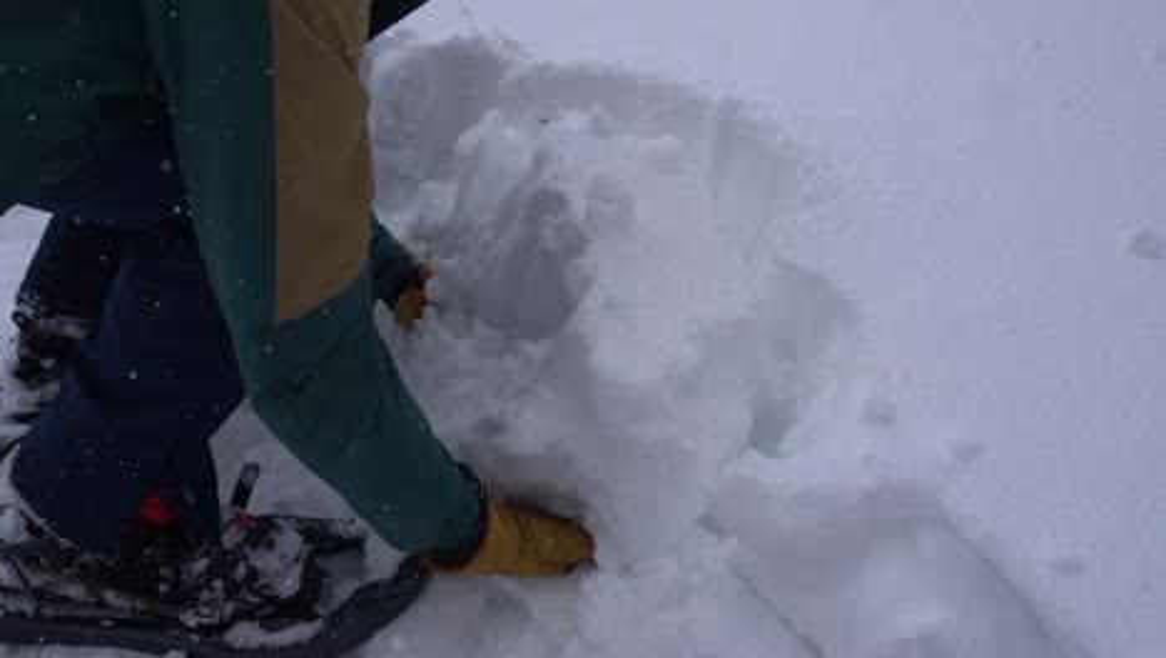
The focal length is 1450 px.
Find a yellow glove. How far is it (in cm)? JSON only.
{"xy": [526, 544], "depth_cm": 174.5}
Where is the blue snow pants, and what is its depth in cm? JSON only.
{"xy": [128, 352], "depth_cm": 164.5}
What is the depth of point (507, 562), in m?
1.727
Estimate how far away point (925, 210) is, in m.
1.953
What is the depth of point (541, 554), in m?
1.758
